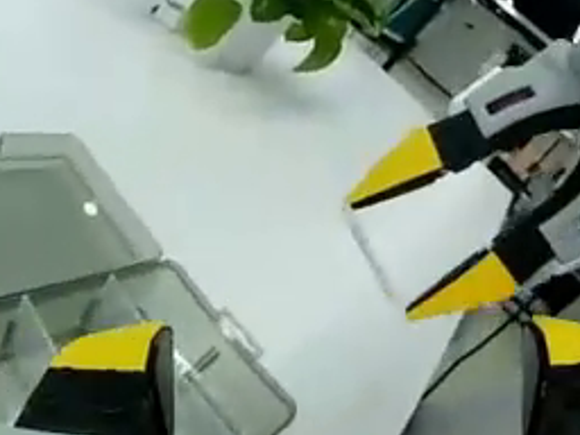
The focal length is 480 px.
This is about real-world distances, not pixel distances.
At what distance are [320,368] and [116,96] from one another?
12.34 inches

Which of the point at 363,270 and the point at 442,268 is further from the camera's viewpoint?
the point at 442,268

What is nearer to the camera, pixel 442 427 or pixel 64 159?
pixel 64 159

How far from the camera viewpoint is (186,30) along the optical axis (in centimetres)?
60.1

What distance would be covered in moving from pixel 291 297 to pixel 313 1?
0.409m

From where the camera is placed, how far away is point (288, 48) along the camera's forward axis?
3.465ft

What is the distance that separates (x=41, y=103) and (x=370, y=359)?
0.352m

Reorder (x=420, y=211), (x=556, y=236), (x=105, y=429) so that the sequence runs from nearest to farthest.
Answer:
1. (x=105, y=429)
2. (x=556, y=236)
3. (x=420, y=211)

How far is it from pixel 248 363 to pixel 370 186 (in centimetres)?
12.7

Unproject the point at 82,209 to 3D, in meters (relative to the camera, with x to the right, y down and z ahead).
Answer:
(-0.131, 0.000, 0.283)

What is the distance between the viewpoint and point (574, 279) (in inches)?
103.28

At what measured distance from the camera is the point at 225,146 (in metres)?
0.519

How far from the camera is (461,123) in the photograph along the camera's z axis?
19.4 centimetres

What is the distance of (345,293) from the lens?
46.2 centimetres

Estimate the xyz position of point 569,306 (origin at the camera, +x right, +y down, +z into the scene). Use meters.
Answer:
(1.699, 0.640, 2.587)

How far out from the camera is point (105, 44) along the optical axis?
491mm

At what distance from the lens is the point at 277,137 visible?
634mm

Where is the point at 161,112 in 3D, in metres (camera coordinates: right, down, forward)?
(-0.135, -0.106, 0.479)

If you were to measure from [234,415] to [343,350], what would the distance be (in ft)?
0.543

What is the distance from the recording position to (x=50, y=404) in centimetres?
8.0

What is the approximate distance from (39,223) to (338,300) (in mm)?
279

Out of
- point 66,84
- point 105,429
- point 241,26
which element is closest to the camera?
point 105,429

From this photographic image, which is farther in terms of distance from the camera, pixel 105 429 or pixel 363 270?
pixel 363 270
